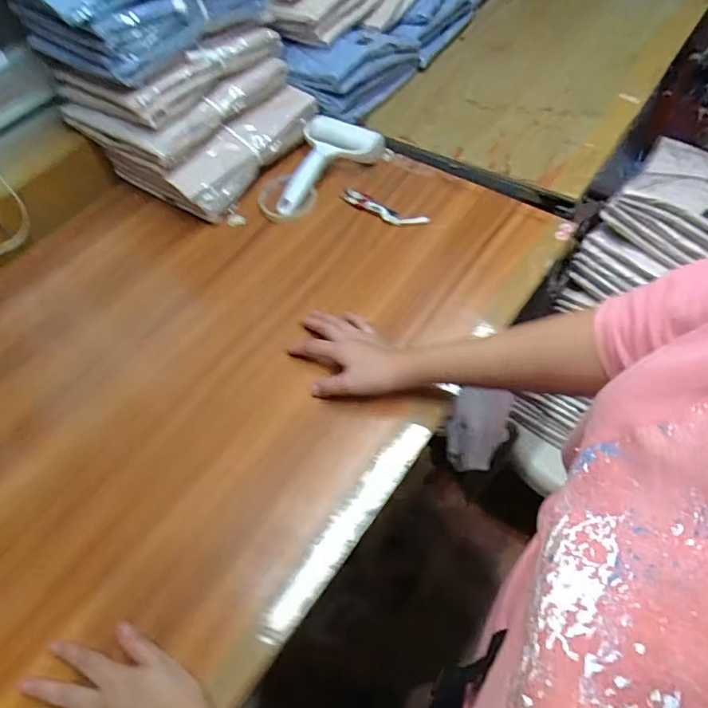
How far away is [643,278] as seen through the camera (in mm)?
726

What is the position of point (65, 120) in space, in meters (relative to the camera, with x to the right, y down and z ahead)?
(-0.416, -0.336, 0.720)

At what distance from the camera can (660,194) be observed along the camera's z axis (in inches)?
27.36

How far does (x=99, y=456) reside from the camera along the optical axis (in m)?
0.529

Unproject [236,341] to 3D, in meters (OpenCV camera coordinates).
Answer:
(-0.146, -0.015, 0.619)

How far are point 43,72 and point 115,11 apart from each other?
226mm

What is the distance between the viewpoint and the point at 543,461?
99.2cm

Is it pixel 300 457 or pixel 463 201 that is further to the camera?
pixel 463 201

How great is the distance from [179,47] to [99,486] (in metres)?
0.540

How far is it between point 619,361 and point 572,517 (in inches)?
7.07

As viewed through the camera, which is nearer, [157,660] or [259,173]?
[157,660]

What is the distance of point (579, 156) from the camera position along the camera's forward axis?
28.35 inches

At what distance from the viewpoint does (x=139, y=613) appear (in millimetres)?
443

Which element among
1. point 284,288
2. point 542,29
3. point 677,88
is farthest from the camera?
point 677,88

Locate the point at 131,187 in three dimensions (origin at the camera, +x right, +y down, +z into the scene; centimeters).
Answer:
(-33.7, -25.2, 75.5)

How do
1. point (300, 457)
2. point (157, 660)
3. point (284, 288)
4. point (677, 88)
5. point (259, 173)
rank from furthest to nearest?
point (677, 88)
point (259, 173)
point (284, 288)
point (300, 457)
point (157, 660)

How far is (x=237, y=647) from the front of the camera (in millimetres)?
420

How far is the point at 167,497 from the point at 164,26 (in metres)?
0.554

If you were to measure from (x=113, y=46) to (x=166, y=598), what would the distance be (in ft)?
1.946

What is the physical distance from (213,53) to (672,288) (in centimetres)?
62.7

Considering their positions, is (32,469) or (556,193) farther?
(556,193)

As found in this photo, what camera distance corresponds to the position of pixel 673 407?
0.229 metres

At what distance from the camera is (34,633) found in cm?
43.3
